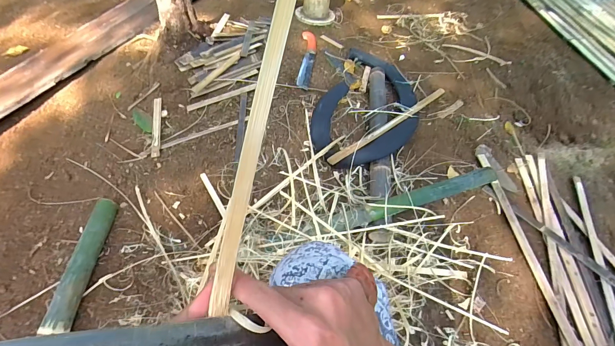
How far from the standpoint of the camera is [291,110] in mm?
1130

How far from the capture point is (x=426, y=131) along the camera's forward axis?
1160mm

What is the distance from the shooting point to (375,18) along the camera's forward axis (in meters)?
1.703

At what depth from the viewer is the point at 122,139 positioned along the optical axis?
1050mm

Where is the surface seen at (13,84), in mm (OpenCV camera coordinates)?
(-1104, -331, 1198)

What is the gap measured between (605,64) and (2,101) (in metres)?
2.518

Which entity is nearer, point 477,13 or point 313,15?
point 313,15

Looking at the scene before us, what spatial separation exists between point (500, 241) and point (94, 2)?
2.201 metres

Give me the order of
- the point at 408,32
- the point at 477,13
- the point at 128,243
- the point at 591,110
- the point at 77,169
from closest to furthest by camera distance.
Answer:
the point at 128,243, the point at 77,169, the point at 591,110, the point at 408,32, the point at 477,13

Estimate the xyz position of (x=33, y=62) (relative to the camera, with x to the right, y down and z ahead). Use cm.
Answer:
(-112.5, -45.3, 130.9)

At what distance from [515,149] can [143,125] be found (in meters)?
1.278

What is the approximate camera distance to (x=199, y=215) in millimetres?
911

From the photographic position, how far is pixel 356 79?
132.5 centimetres

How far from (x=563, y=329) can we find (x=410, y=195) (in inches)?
18.27

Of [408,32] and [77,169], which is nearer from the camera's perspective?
[77,169]

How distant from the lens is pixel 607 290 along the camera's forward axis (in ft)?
2.651

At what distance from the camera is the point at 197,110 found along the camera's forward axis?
109.4 centimetres

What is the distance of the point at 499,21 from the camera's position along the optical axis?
1760 millimetres

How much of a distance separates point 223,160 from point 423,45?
1.120m

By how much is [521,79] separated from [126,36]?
67.80 inches

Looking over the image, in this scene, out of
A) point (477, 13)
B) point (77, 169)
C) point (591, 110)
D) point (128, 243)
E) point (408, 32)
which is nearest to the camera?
point (128, 243)

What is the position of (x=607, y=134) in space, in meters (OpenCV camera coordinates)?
(1.185, -0.151, 1.256)

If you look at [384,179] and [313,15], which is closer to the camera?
[384,179]
